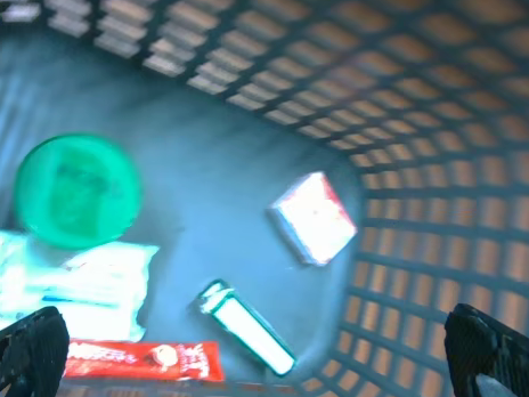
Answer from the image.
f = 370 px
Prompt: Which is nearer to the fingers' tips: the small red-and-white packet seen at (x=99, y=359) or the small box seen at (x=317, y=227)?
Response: The small red-and-white packet.

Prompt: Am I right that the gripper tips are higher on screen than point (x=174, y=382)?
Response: Yes.

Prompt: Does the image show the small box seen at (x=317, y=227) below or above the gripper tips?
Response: Above.

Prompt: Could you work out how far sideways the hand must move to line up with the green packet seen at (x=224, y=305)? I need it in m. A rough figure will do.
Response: 0.03 m to the left.

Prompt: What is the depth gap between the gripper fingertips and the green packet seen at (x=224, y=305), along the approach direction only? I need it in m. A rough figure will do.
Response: 0.15 m.

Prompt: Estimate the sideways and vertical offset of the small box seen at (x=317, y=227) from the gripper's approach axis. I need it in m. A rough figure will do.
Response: 0.05 m to the right and 0.11 m down.

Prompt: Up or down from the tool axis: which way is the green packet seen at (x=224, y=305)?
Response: Down.

